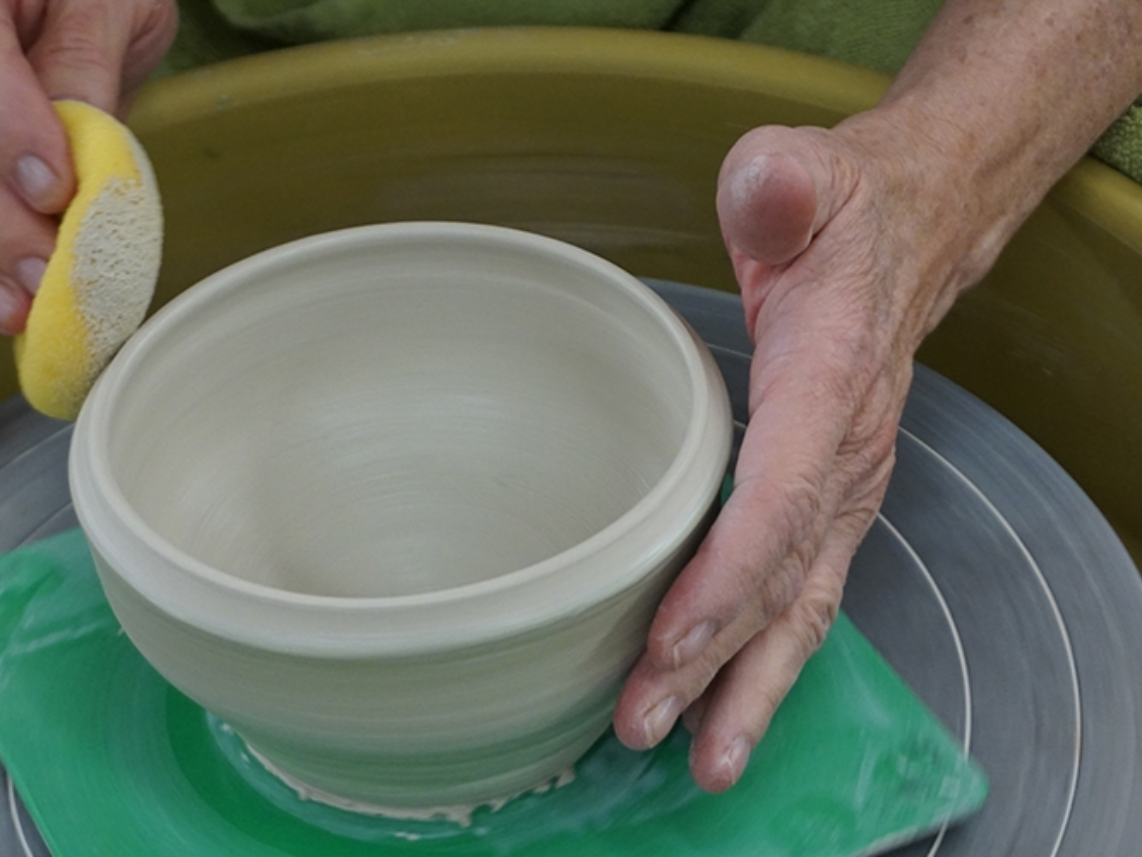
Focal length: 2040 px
The distance between the lens and the bowl rim is 42.2 cm.
The distance between the lens and the yellow sponge at pixel (91, 266) is 48.5 cm.
The distance between the lens and pixel (439, 566) is 57.5 cm.
The distance between the lens and pixel (426, 722) is 43.9 cm.
The distance between the lens and pixel (287, 434) is 56.0 cm.
The distance between the lens and pixel (453, 242) is 52.7 cm.
